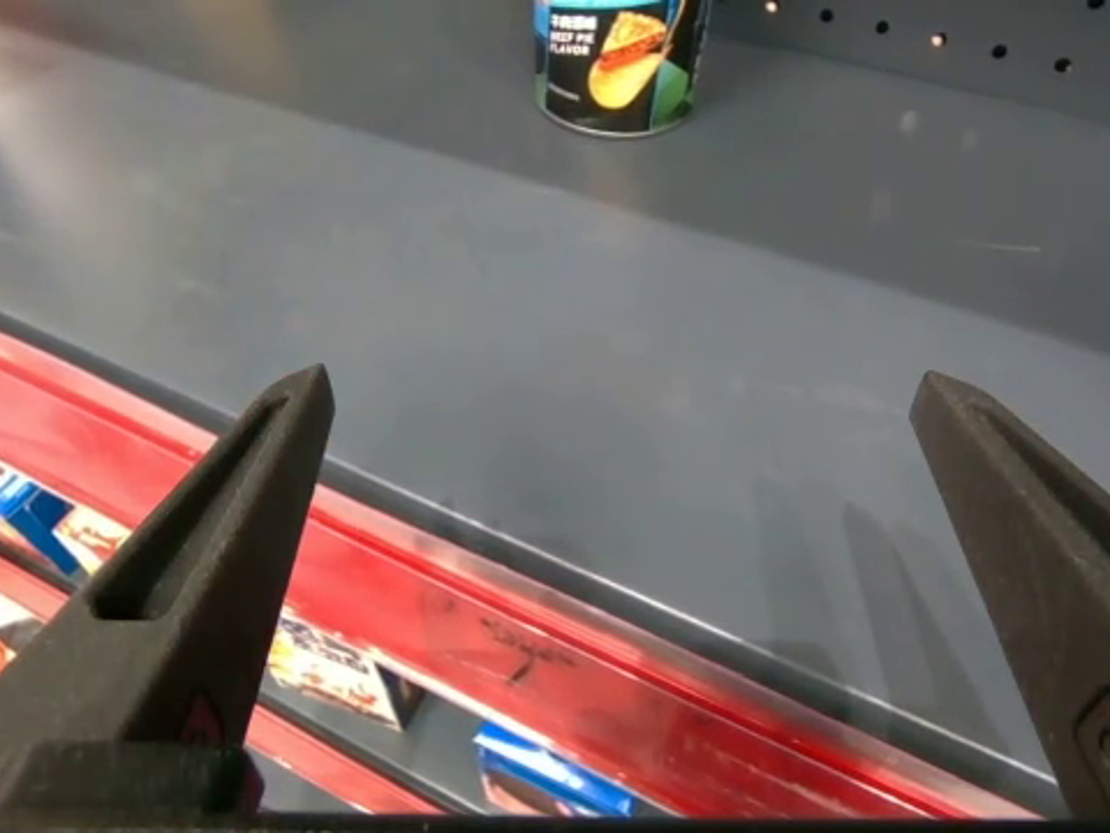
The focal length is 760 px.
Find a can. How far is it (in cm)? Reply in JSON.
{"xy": [616, 45], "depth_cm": 26.7}
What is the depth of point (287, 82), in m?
0.293
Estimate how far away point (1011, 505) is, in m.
0.095
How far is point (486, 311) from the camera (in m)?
0.223
